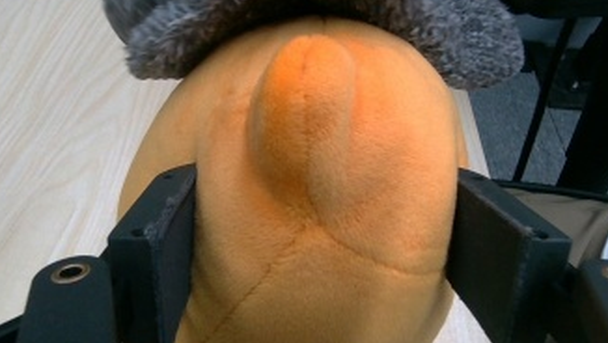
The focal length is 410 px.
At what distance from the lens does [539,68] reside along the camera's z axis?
1.322 metres

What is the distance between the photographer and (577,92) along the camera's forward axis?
4.115ft

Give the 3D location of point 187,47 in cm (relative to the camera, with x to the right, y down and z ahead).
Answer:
(-2.9, -3.1, 9.9)

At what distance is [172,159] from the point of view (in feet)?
0.310

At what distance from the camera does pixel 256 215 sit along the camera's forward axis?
0.079 meters

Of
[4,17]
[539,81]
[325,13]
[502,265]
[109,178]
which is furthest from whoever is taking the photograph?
[539,81]

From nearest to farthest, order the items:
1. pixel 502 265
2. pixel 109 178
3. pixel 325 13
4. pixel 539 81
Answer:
1. pixel 502 265
2. pixel 325 13
3. pixel 109 178
4. pixel 539 81

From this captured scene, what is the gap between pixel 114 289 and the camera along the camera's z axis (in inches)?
2.53

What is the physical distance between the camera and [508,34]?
0.134m

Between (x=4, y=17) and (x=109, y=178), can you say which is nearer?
(x=109, y=178)

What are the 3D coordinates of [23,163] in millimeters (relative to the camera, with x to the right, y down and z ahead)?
(-171, -5, 235)

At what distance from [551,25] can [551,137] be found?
0.445 meters

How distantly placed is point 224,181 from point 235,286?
0.068 ft

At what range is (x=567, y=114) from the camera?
1224mm

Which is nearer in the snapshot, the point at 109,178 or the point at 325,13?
the point at 325,13

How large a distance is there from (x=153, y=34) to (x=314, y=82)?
0.059m

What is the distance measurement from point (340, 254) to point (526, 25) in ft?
5.120

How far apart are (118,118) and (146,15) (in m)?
0.165

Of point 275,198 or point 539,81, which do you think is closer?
point 275,198

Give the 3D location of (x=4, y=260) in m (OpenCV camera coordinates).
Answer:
(-0.152, 0.045, 0.196)

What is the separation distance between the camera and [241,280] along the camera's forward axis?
0.256 feet

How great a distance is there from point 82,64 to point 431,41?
27.9 cm

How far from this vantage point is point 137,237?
6.4 cm
